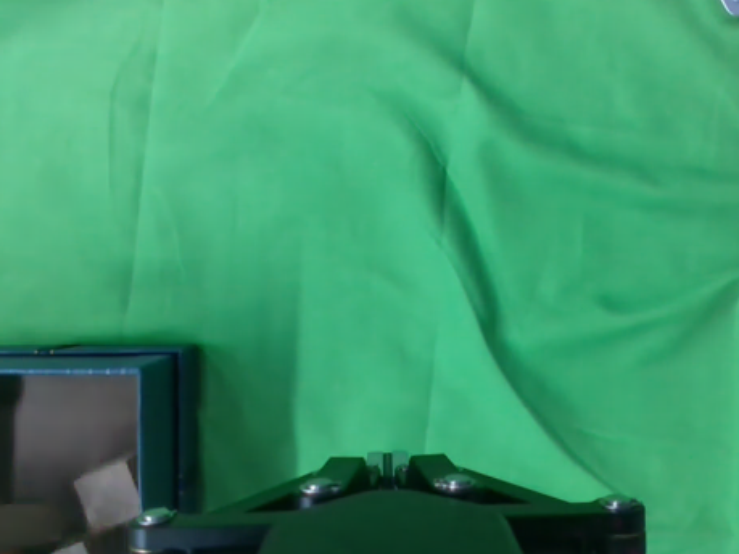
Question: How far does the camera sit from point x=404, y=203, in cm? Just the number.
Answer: 42.1

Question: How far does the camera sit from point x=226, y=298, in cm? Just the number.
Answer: 42.7

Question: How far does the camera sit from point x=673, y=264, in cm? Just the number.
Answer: 41.4

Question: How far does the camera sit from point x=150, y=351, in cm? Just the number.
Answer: 40.9

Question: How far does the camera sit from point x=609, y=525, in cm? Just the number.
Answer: 11.7

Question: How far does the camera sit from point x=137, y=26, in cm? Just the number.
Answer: 42.7

